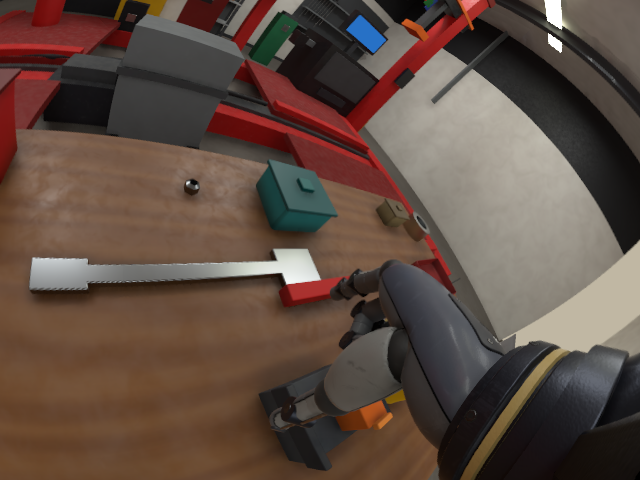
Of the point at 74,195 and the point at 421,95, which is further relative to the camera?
the point at 421,95

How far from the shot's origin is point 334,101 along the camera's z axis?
12.058ft

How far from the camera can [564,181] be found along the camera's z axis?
3.095 metres

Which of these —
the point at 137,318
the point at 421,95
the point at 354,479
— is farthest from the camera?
the point at 421,95

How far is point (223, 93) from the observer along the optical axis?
1322 mm

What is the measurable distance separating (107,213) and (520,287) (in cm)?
555.3

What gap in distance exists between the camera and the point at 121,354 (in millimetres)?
190

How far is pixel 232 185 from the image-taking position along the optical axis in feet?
1.495

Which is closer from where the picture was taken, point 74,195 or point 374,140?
point 74,195

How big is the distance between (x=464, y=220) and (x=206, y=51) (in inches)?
204.38

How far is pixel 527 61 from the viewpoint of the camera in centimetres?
321.2

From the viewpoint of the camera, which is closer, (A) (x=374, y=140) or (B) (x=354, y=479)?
(B) (x=354, y=479)

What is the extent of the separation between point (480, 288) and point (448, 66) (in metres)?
5.280

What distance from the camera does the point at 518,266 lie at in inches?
150.59

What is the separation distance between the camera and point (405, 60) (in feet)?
10.629

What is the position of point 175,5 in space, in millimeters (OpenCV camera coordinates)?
(-2346, -3807, 2321)

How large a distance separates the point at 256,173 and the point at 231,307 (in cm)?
31.5

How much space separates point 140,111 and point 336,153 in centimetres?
190.0

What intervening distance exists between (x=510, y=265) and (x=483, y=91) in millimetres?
3828

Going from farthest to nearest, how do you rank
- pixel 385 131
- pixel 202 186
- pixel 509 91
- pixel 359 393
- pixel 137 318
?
1. pixel 385 131
2. pixel 509 91
3. pixel 202 186
4. pixel 137 318
5. pixel 359 393

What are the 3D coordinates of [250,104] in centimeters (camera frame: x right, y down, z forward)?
(-67.5, -131.5, 214.3)

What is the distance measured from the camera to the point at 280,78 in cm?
317.5

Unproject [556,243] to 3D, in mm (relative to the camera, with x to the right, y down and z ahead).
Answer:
(4446, 66, 3263)
